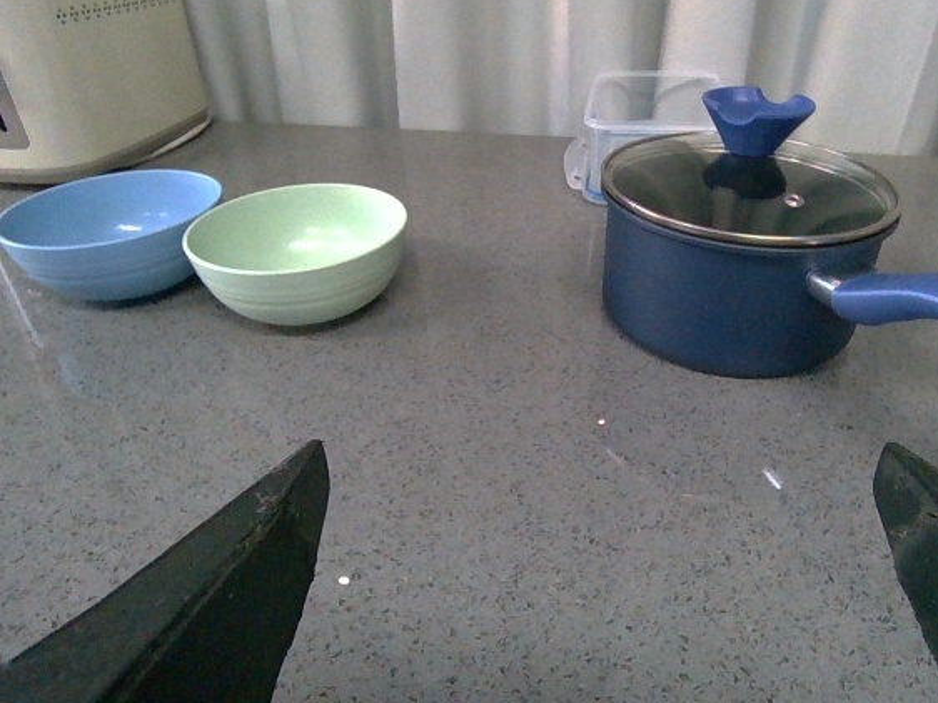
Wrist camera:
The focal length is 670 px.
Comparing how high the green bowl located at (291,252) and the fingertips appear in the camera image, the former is higher.
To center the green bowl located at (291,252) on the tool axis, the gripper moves 18 cm to the left and 13 cm down.
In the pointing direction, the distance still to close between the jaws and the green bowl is 36 cm.
